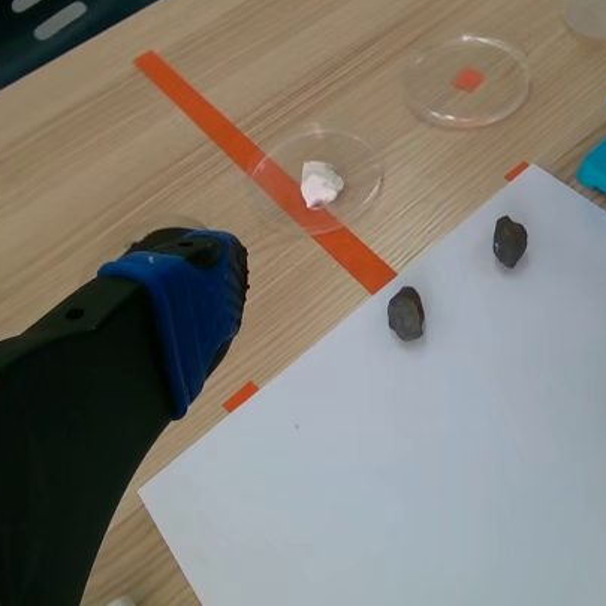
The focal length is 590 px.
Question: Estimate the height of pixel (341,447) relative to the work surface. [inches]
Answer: 0.0 in

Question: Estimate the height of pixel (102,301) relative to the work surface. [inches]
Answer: 8.9 in

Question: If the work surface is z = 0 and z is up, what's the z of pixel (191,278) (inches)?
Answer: 8.5 in

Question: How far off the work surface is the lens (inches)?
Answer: 11.5 in

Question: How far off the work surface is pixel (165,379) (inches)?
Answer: 8.1 in

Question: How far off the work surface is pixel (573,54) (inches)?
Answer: 0.0 in

